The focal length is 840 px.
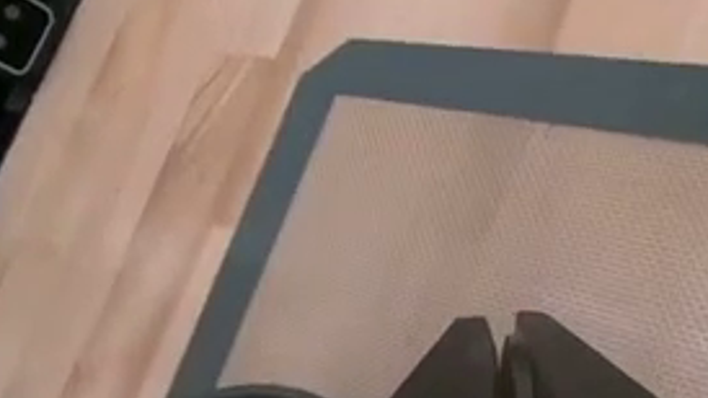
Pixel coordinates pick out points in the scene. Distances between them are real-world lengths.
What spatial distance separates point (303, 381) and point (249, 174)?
3.91 inches

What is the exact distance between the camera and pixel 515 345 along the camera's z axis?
0.335ft

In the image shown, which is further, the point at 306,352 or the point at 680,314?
the point at 306,352

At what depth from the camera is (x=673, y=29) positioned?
0.849 ft

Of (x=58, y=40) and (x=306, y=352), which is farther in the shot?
(x=58, y=40)

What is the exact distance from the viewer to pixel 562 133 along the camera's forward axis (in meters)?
0.271

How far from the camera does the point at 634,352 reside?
230 mm

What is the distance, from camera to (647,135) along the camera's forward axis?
0.251 metres

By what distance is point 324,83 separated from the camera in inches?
13.88

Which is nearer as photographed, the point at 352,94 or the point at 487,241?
the point at 487,241

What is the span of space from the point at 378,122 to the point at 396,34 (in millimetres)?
39

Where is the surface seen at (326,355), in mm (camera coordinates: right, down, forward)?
(-9, 55, 299)

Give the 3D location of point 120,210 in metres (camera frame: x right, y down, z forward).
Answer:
(-0.110, 0.006, 0.409)

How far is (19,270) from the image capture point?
1.462 ft

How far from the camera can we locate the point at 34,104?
1.650 feet

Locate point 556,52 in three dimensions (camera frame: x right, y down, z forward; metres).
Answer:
(0.070, -0.050, 0.284)

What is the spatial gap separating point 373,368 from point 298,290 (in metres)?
0.049

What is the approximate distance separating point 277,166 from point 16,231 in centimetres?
18.7

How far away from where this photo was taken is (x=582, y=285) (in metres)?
0.247

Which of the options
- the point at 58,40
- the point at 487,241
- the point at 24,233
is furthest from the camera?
the point at 58,40

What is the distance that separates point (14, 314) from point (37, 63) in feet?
0.505

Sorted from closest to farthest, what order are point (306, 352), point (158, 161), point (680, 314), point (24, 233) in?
point (680, 314) → point (306, 352) → point (158, 161) → point (24, 233)

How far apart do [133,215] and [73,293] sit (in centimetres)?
4.8
